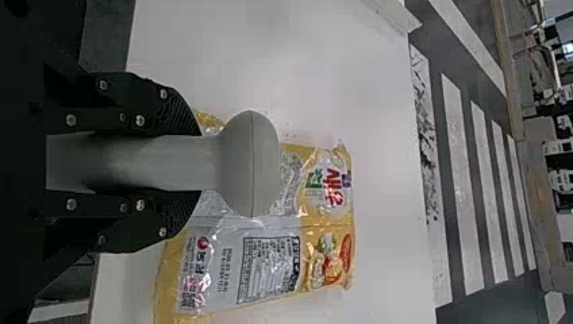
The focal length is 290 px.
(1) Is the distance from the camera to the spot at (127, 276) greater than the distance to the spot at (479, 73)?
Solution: No
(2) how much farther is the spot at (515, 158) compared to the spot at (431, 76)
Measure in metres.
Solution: 2.15
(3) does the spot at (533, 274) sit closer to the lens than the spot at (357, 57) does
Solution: No
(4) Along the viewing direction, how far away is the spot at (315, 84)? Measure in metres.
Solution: 0.45
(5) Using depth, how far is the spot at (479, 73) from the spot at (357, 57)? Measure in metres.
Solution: 4.75
